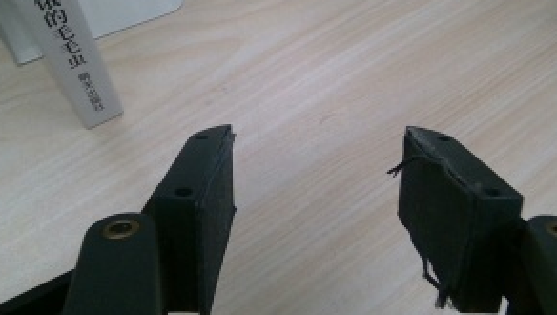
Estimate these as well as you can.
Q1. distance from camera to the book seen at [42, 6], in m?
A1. The camera is 0.118 m from the book seen at [42, 6].

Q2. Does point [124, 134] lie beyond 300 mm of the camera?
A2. no

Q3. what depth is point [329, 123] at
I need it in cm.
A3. Somewhere near 18.6 cm.

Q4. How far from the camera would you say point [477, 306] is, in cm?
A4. Depth: 7.9 cm.

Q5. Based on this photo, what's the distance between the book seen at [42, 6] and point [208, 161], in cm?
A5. Around 7.5 cm, point to point.

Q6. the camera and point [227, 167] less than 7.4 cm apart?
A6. no

